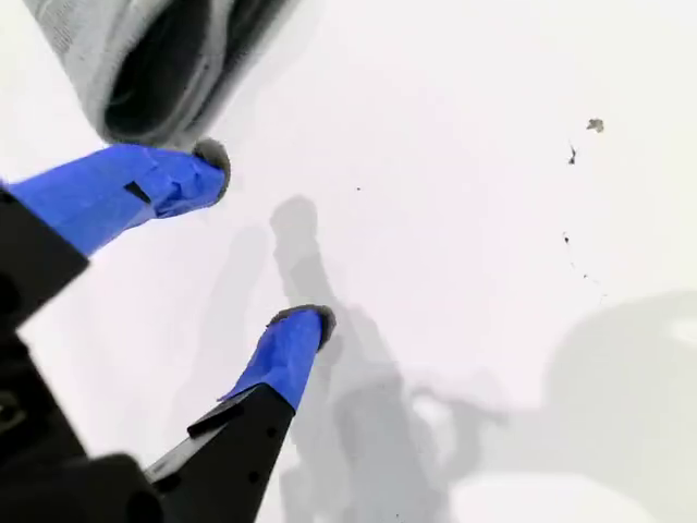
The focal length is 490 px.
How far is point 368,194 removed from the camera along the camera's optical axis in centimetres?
16.0

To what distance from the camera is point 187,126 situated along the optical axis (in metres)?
0.203

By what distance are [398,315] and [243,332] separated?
69mm

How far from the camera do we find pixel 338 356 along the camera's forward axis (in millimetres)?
172

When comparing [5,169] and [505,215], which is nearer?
[505,215]

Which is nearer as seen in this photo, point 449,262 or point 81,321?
point 449,262

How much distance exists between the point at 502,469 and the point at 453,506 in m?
0.021

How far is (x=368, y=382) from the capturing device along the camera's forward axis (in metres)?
0.166

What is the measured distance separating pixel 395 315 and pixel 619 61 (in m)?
0.092

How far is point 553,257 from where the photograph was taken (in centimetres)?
13.1

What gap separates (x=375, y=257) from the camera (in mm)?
161

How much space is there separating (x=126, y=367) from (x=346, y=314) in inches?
5.06

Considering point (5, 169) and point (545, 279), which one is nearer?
point (545, 279)

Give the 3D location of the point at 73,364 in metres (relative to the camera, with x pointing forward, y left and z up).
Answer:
(0.258, 0.145, -0.054)

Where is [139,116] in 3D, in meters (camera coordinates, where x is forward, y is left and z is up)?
(0.205, 0.088, 0.060)

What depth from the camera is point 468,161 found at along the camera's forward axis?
14.2cm

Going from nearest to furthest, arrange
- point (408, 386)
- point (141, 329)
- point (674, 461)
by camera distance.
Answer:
point (674, 461), point (408, 386), point (141, 329)

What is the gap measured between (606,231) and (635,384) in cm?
3.9

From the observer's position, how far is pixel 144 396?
0.753 ft

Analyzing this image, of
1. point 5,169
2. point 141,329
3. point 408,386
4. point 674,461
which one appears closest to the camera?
point 674,461

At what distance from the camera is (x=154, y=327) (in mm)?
223

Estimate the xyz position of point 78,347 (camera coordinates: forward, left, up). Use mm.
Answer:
(254, 141, -44)

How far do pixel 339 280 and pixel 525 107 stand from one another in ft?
0.259
